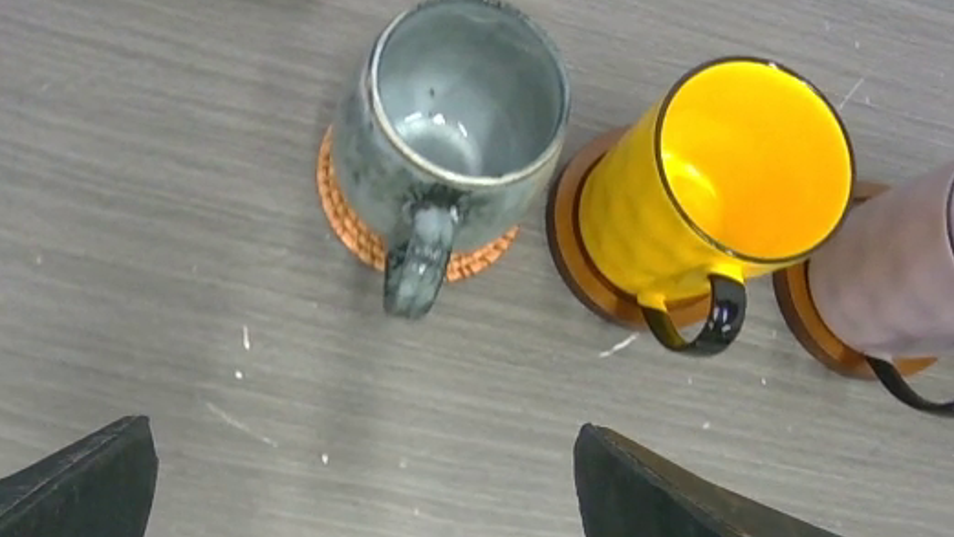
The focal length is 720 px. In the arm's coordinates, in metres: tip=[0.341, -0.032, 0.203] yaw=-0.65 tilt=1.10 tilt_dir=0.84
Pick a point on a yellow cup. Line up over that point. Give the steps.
Yellow cup: pixel (726, 186)
Spot straight below the gripper: (295, 474)
Offset right in the image ≈ 0.203 m
Offset up in the image ≈ 0.142 m
Image right, in the arm's axes = (cos(yaw), sin(yaw)) = (cos(-0.65), sin(-0.65)) = (0.796, -0.605)
Image up, in the arm's axes = (-sin(yaw), cos(yaw)) = (0.605, 0.796)
Move = offset right × image right + offset up × image up = 0.203 × (0.796, -0.605) + 0.142 × (0.605, 0.796) = (0.247, -0.010) m
Goal = tip + move = (0.341, -0.032) + (0.247, -0.010) = (0.588, -0.042) m
Distance to move = √(0.247² + (-0.010)²) = 0.247 m
Already lined up (within 0.02 m)? 0.247 ≥ 0.02, so no
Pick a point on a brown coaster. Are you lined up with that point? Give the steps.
Brown coaster: pixel (599, 295)
Spot straight below the gripper: (295, 474)
Offset right in the image ≈ 0.145 m
Offset up in the image ≈ 0.089 m
Image right, in the arm's axes = (cos(yaw), sin(yaw)) = (cos(-0.65), sin(-0.65)) = (0.796, -0.605)
Image up, in the arm's axes = (-sin(yaw), cos(yaw)) = (0.605, 0.796)
Move = offset right × image right + offset up × image up = 0.145 × (0.796, -0.605) + 0.089 × (0.605, 0.796) = (0.169, -0.017) m
Goal = tip + move = (0.341, -0.032) + (0.169, -0.017) = (0.510, -0.049) m
Distance to move = √(0.169² + (-0.017)²) = 0.170 m
Lined up (within 0.02 m)? 0.170 ≥ 0.02, so no
